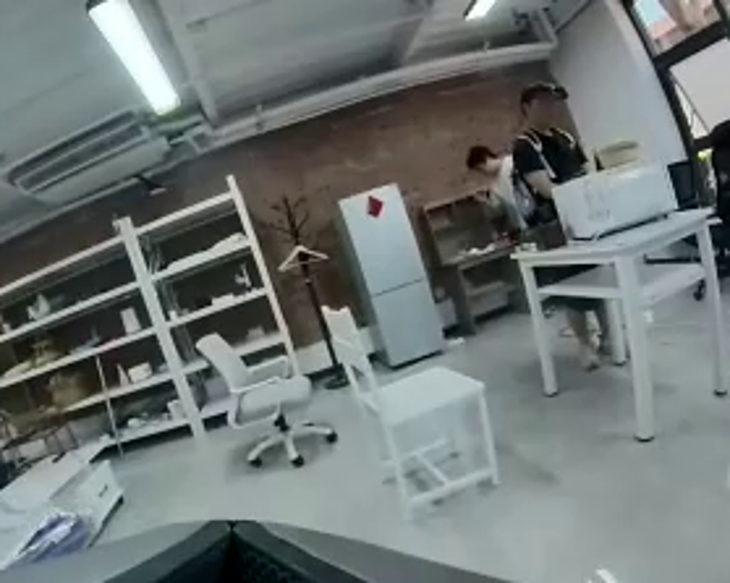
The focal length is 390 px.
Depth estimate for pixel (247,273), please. 11.7 ft
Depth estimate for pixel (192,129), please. 10.3 ft
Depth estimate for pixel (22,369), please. 8.9 ft
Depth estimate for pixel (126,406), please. 10.7 ft
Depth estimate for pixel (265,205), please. 12.1 ft
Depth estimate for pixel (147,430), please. 9.7 ft
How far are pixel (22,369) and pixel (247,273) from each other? 7.8 ft
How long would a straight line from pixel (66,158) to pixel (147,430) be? 8.2 ft
